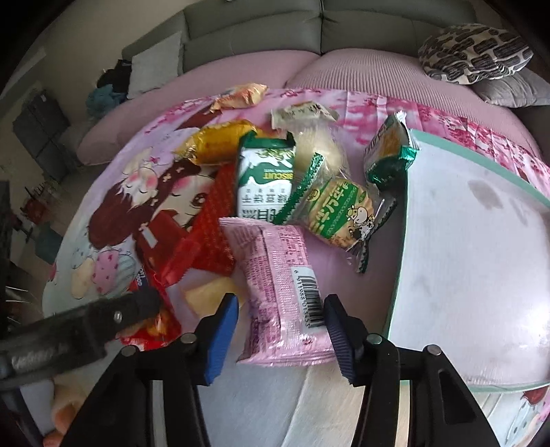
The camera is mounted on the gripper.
Identify whichever of the surface at 292,333 and the surface at 209,368 lies farther from the camera. surface at 292,333
camera to the surface at 113,154 distance pls
Answer in centimeters. Leave out the unit. 75.2
Quick one: the surface at 130,158 nearer the lens than the surface at 109,271? Yes or no? No.
What's the depth to the surface at 342,156, in centimeters? Leave out the unit. 17.9
Quick one: depth of the surface at 172,241, in centimeters? Leave out the unit. 16.0
